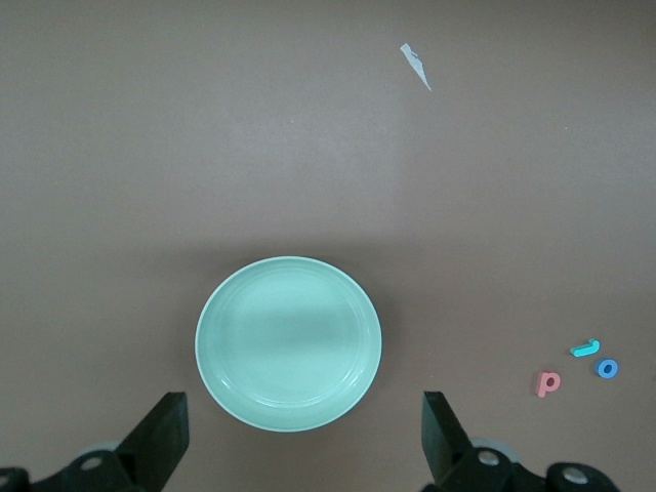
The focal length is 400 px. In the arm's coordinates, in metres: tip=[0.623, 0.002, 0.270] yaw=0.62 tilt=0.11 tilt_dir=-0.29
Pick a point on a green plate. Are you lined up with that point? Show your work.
Green plate: pixel (288, 333)
Spot straight below the gripper: (304, 266)
Error right in the picture: about -0.019 m
Error up in the picture: about -0.078 m
Picture right, in the arm's axes = (cos(yaw), sin(yaw)) = (cos(0.62), sin(0.62)) = (0.814, 0.581)
Picture up, in the arm's axes = (-sin(yaw), cos(yaw)) = (-0.581, 0.814)
Move = error right * picture right + error up * picture up = -0.019 * (0.814, 0.581) + (-0.078) * (-0.581, 0.814) = (0.030, -0.075) m
New position = tip + move = (0.623, 0.002) + (0.030, -0.075) = (0.653, -0.073) m
Length of the move = sqrt(0.030^2 + (-0.075)^2) = 0.081 m
Lined up (within 0.02 m)? 0.081 >= 0.02, so no
